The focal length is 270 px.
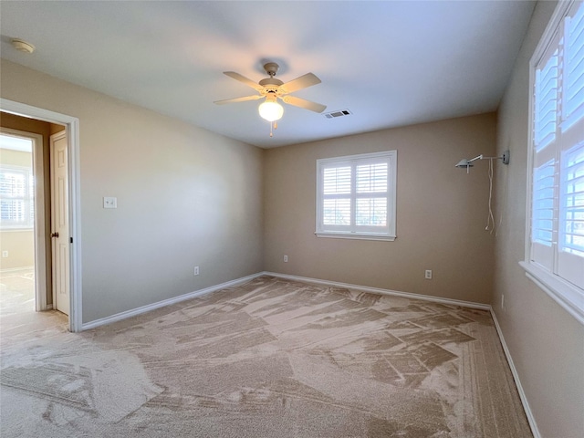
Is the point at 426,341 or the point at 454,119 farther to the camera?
the point at 454,119

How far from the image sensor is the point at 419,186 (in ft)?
12.7

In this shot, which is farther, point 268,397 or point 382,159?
point 382,159

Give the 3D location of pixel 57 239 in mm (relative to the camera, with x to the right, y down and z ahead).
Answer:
(-3006, 264, 3404)

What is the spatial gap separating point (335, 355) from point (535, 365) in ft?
4.44

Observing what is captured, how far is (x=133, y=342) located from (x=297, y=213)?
10.4 ft

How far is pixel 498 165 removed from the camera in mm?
3123

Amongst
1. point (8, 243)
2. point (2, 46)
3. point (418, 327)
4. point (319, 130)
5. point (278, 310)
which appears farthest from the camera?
point (8, 243)

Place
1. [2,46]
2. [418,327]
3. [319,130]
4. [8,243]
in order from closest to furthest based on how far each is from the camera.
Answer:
1. [2,46]
2. [418,327]
3. [319,130]
4. [8,243]

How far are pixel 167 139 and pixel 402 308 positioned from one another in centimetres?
388

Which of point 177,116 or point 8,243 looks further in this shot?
point 8,243

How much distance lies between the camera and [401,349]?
96.1 inches

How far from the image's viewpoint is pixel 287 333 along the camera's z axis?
9.12 ft

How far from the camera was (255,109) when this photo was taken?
333 centimetres

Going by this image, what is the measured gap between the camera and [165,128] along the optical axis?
11.7ft

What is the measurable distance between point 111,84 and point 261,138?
7.47 ft

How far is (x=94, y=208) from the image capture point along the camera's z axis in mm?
2914

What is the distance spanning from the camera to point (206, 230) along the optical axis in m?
4.21

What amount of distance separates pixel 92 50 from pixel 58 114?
0.88 m

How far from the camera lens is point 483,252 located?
3465mm

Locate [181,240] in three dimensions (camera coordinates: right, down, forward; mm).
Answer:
(-1599, 309, 3824)

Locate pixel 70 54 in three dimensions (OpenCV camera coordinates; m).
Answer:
(-1.85, -1.38, 2.22)

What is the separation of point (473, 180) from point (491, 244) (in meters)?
0.86
